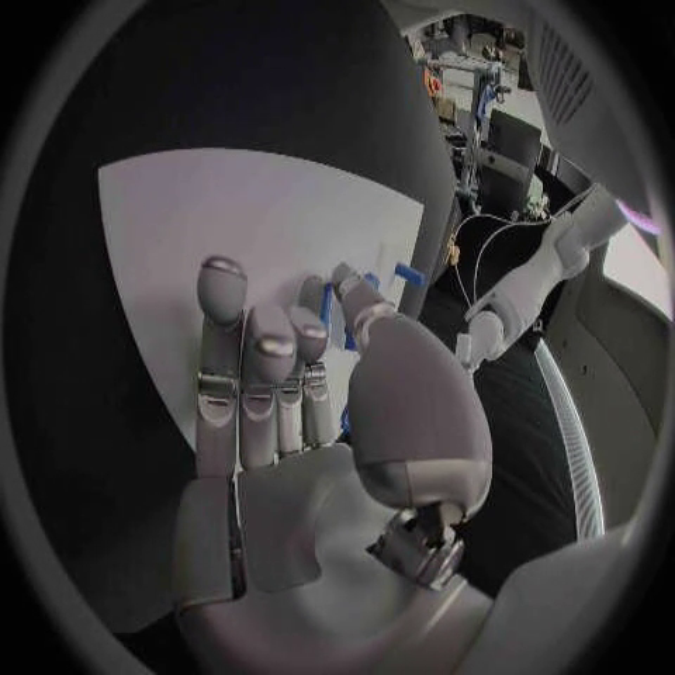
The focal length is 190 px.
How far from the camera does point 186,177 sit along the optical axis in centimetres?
5.5

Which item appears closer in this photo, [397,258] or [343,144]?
[343,144]

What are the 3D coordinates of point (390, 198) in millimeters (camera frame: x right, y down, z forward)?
(66, -126, 187)

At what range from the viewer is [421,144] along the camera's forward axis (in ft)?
0.65

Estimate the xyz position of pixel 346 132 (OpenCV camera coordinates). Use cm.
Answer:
(1.1, -12.1, 10.9)

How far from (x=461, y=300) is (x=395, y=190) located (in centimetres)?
294.1

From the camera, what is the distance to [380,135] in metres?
0.14

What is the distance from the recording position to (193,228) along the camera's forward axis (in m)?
0.07

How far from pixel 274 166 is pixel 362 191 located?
90 millimetres

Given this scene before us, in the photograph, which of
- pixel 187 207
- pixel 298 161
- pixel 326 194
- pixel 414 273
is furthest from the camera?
pixel 414 273

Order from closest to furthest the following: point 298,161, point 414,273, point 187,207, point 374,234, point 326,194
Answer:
point 187,207 < point 298,161 < point 326,194 < point 374,234 < point 414,273

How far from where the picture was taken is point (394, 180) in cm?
18.3

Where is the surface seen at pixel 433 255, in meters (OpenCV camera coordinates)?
(0.323, -0.208, 0.526)

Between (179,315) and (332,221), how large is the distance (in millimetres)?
115

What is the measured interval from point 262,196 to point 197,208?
0.04 metres

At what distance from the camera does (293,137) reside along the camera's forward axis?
0.08 m

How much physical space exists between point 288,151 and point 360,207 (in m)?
0.08

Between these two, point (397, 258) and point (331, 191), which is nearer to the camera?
point (331, 191)

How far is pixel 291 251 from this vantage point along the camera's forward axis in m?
0.12

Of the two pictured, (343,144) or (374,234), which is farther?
(374,234)

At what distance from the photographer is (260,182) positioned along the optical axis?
0.08 m

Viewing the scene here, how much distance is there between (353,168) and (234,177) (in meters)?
0.10

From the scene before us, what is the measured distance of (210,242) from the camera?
0.07 m
